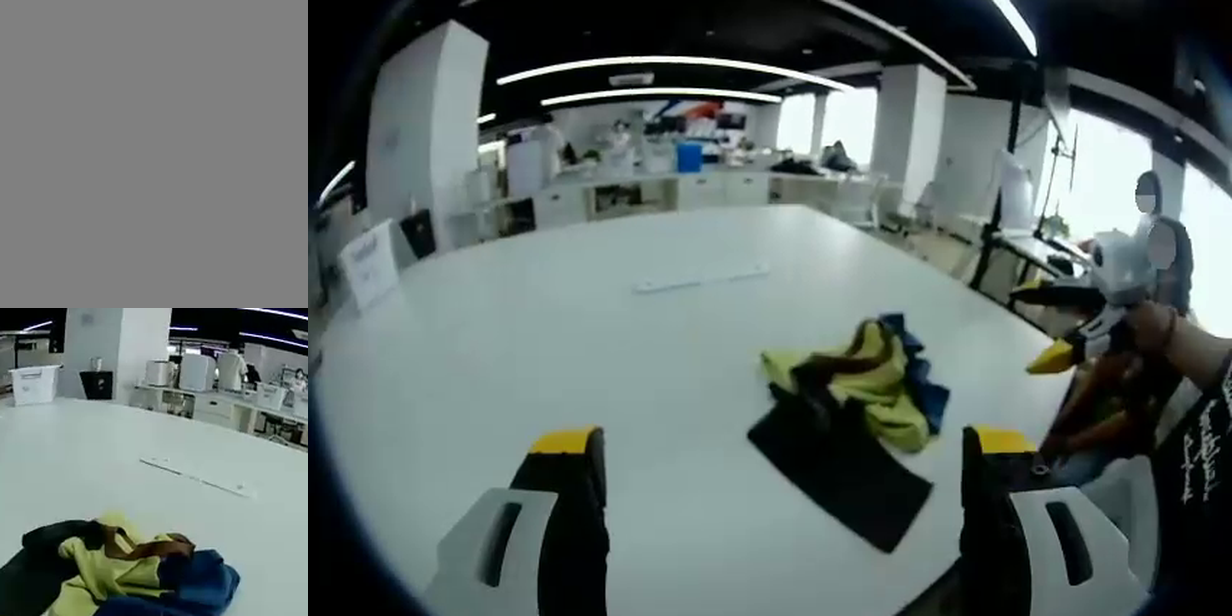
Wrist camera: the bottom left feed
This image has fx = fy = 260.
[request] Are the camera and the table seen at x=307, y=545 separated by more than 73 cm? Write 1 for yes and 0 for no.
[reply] 0
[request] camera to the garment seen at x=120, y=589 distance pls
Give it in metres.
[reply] 0.24 m
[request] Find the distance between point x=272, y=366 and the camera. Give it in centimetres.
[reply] 574 cm
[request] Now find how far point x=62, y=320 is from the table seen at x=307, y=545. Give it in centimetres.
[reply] 399 cm
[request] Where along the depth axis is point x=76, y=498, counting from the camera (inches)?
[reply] 18 in
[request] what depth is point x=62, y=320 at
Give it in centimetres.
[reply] 328 cm
